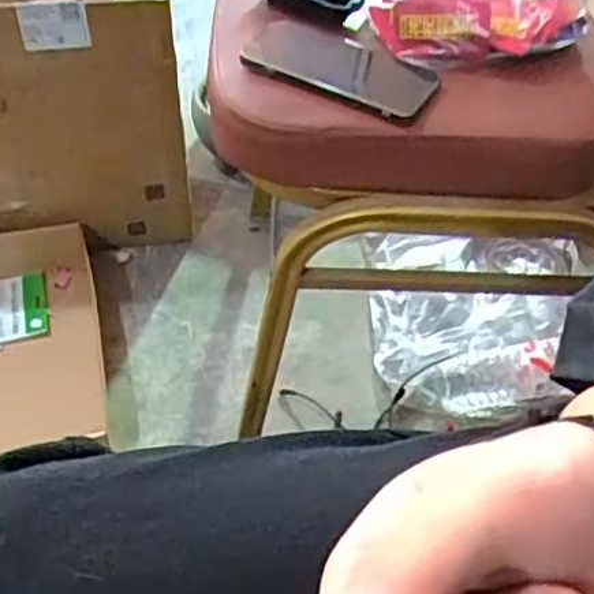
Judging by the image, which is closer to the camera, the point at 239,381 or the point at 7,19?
the point at 7,19

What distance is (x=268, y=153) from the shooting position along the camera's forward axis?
25.89 inches

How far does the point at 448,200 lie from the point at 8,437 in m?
0.69

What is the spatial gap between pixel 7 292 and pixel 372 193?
66.4 cm

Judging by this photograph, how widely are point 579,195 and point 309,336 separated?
0.51 metres

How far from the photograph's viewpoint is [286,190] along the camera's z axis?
69.2cm

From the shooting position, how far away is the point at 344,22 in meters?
0.73

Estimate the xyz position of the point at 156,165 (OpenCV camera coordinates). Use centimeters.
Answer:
(-21.2, -19.8, 117.1)

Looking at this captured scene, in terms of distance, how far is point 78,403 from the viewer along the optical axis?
1.10m

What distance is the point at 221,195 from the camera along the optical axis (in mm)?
1334

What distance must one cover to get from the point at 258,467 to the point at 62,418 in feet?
2.56

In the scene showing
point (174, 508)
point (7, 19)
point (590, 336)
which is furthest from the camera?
point (7, 19)

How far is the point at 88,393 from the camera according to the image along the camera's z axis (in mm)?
1101

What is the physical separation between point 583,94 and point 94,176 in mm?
713

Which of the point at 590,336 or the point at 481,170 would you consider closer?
the point at 590,336

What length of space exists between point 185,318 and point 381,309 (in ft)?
0.96

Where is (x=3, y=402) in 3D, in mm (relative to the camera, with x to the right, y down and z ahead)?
(-391, 140, 1054)

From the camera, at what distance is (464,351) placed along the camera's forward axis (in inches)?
42.05

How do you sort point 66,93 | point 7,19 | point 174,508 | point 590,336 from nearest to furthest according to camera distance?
1. point 174,508
2. point 590,336
3. point 7,19
4. point 66,93

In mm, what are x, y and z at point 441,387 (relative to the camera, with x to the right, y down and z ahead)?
(195, 121, 1044)

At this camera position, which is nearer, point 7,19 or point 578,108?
point 578,108

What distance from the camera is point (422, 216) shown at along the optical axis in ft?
2.23

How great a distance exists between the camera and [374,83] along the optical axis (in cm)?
77.8
